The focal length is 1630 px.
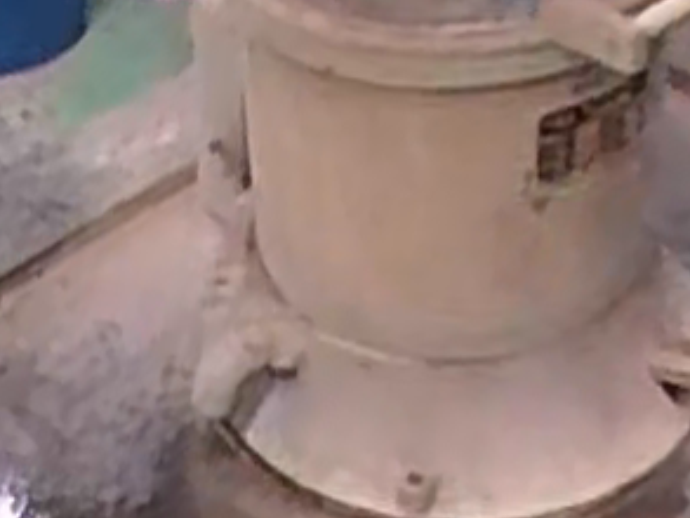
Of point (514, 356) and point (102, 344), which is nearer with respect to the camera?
point (514, 356)

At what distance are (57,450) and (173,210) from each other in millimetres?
448

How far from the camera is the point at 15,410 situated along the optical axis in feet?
6.624

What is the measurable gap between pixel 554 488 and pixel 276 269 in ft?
1.337

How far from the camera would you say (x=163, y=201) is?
230.5 centimetres

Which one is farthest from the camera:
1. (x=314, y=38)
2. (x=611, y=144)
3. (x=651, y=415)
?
(x=651, y=415)

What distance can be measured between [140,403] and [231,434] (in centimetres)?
13.1

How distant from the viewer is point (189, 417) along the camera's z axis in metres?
1.920

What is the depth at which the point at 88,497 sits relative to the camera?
6.100 feet

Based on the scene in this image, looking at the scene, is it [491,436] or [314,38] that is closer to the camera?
[314,38]

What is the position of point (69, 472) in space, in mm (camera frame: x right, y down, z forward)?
(-321, 249, 1898)

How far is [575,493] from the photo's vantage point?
1.878 meters

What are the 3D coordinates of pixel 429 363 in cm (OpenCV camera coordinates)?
(8.8, 11.0, 174.9)

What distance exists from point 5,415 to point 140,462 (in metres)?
0.226

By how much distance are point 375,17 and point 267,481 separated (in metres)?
0.616

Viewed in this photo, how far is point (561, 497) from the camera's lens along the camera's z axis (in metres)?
1.870

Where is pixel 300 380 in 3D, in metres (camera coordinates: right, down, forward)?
(-0.051, 0.135, 1.841)

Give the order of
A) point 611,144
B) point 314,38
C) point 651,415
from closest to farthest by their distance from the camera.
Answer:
point 314,38, point 611,144, point 651,415

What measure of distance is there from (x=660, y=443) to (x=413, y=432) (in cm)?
31.5

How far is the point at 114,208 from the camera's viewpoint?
2302mm

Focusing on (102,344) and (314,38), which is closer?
(314,38)

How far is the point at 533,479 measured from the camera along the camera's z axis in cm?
185.0

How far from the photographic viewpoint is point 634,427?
190.6 centimetres
